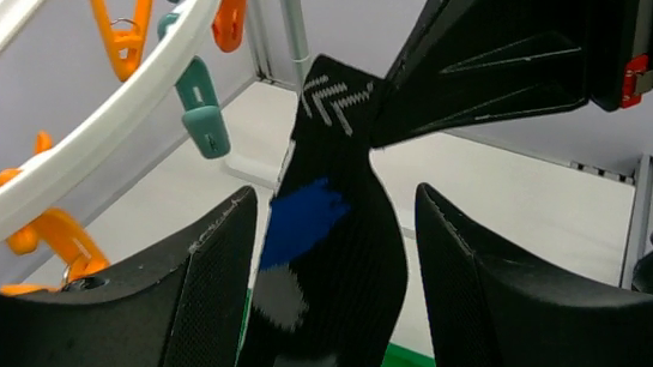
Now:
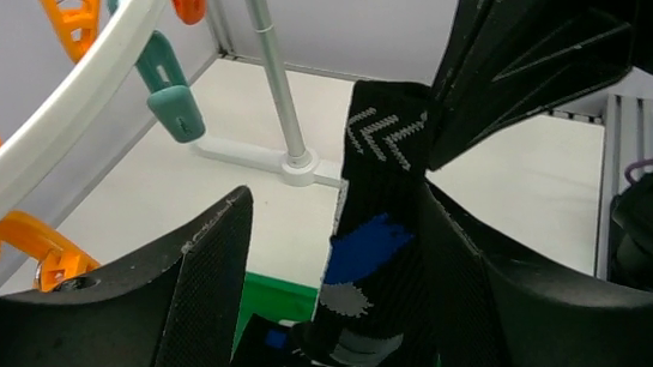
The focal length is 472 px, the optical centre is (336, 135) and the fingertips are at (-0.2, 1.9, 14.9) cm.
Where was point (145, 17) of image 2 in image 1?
[188, 43]
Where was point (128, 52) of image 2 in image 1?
[171, 73]
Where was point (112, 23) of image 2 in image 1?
[159, 47]
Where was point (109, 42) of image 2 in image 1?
[155, 64]
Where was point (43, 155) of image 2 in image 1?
[86, 161]
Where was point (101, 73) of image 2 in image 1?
[145, 90]
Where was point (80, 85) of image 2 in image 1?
[126, 100]
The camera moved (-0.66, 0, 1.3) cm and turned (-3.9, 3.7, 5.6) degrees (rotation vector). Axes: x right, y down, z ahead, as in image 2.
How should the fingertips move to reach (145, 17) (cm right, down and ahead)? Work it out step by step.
Same point in image 1: (188, 43)
Lens distortion: small
With the camera's turn undone = (188, 43) rotated by (3.9, -3.7, -5.6) degrees = (141, 24)
Disparity in y = 24 - 17 = 7 px, too small to triangulate
Estimated depth ≈ 15.7 cm
Right of the camera = (x - centre x) · depth / focal length = (145 - 336) · 15.7 / 472 = -6.4 cm
Down from the camera = (y - centre y) · depth / focal length = (17 - 135) · 15.7 / 472 = -3.9 cm
From the fingertips = (right, down, depth) - fingertips = (-6.4, -3.9, 15.7) - (-0.2, 1.9, 14.9) = (-6.2, -5.8, 0.8) cm
Between the fingers? no
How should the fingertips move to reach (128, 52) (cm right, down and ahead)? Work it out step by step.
Same point in image 1: (171, 73)
Lens distortion: small
With the camera's turn undone = (171, 73) rotated by (3.9, -3.7, -5.6) degrees = (127, 57)
Disparity in y = 57 - 52 = 5 px, too small to triangulate
Estimated depth ≈ 15.0 cm
Right of the camera = (x - centre x) · depth / focal length = (128 - 336) · 15.0 / 472 = -6.6 cm
Down from the camera = (y - centre y) · depth / focal length = (52 - 135) · 15.0 / 472 = -2.6 cm
From the fingertips = (right, down, depth) - fingertips = (-6.6, -2.6, 15.0) - (-0.2, 1.9, 14.9) = (-6.4, -4.5, 0.1) cm
Between the fingers? no
